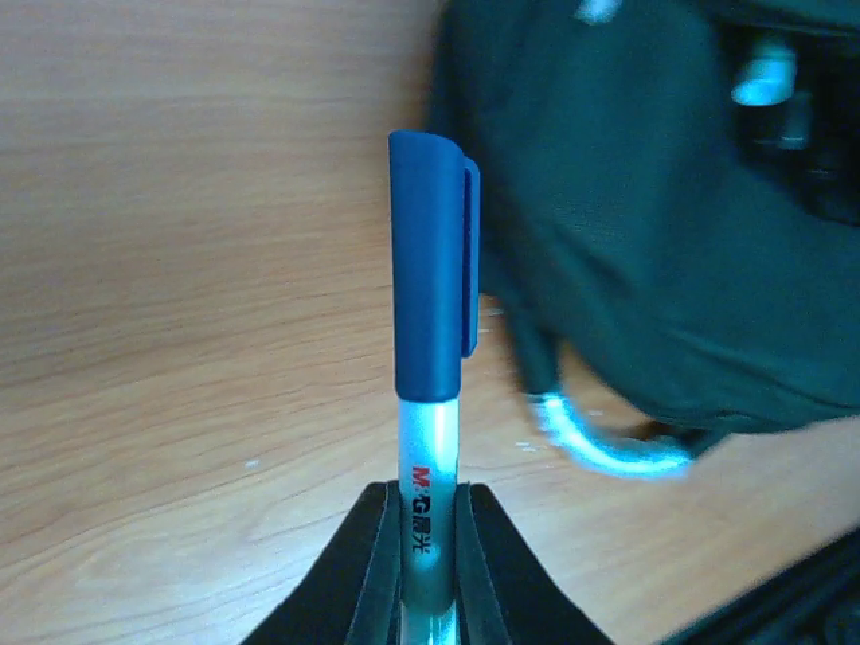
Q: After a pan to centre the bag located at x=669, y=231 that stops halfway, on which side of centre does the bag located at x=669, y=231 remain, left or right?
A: right
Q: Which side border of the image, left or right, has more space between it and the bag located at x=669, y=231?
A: left
